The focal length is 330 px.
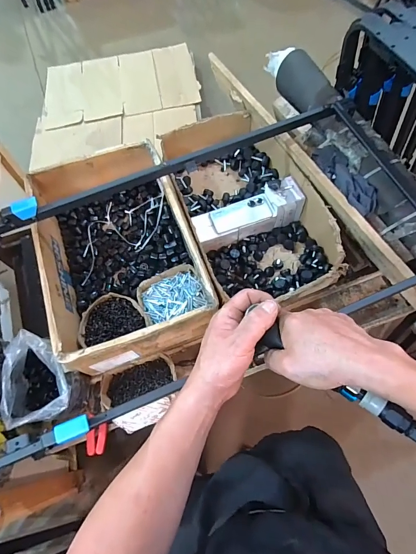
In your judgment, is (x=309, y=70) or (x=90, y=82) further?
(x=90, y=82)

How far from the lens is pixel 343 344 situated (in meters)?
0.33

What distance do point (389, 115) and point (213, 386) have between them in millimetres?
1087

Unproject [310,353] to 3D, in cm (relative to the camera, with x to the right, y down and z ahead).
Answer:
(10.8, 8.1, 34.5)

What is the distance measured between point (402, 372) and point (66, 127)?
2181 millimetres

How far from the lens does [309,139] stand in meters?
0.91

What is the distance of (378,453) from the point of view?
1.35 metres

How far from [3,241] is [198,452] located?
917 mm

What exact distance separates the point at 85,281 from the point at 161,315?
0.857 ft

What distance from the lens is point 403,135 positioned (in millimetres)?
1186

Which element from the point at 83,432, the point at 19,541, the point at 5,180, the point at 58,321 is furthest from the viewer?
the point at 5,180

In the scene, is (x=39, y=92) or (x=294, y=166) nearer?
(x=294, y=166)

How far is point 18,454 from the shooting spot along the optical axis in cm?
55.4

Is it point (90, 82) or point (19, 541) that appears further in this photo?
point (90, 82)

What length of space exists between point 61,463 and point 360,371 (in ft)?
4.33

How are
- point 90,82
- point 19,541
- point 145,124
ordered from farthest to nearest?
point 90,82
point 145,124
point 19,541

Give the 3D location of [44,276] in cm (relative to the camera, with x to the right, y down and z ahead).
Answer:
(-36.4, -0.1, 72.6)

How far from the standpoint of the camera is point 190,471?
0.37 metres

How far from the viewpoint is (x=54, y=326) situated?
2.221 ft

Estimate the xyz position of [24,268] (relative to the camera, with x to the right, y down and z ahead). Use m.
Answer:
(-0.558, -0.025, 0.992)

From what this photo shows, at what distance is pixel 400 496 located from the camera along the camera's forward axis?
4.170 ft

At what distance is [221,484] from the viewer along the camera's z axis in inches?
25.03

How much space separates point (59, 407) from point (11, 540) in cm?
43.6
